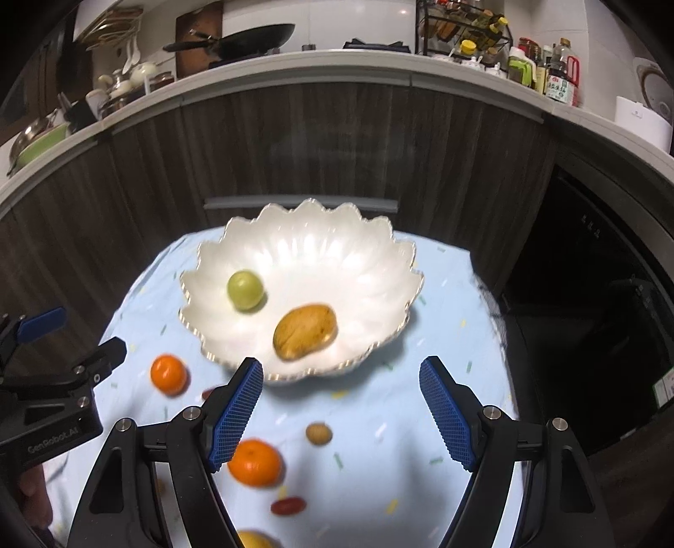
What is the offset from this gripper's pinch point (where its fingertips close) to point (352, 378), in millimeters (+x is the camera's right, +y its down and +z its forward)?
(11, 53, 127)

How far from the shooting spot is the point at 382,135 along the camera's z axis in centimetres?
52.2

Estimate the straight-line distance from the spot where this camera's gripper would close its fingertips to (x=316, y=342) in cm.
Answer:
13.7

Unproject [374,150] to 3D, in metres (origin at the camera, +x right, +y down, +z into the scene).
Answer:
(0.081, -0.336, 0.553)

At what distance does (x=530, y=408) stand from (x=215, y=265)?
78.5 cm

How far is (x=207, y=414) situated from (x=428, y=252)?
1.279ft

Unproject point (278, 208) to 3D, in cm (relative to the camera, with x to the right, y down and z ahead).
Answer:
(-9.7, -12.7, 37.9)

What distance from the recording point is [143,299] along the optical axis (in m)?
0.324

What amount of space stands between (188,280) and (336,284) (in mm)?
194

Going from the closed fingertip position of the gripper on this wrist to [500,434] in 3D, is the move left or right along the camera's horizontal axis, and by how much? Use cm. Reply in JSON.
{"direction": "right", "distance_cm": 4.8}

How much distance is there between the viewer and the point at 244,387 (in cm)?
9.0

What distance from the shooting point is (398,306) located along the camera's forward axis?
270 millimetres

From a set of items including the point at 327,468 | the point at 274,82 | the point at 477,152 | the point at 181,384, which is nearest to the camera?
the point at 327,468

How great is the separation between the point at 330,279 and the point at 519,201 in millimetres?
597

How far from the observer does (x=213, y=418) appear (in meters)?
0.071

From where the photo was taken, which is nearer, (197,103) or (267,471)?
(267,471)

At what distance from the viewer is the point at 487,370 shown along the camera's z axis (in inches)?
9.80

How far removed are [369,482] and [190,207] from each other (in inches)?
33.68

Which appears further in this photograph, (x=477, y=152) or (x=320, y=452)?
(x=477, y=152)

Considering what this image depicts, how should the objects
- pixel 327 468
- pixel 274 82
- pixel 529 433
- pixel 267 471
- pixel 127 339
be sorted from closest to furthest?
pixel 529 433 → pixel 267 471 → pixel 327 468 → pixel 127 339 → pixel 274 82

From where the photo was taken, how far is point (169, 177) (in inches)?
24.70

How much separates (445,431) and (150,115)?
2.979 ft

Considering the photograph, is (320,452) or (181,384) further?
(181,384)

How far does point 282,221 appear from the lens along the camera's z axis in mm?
382

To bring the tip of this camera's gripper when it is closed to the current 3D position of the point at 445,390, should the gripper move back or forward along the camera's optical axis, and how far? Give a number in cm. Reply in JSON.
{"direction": "back", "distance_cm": 4.4}

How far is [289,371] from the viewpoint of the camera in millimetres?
249

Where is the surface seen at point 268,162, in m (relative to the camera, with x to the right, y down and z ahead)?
(-0.188, -0.334, 0.597)
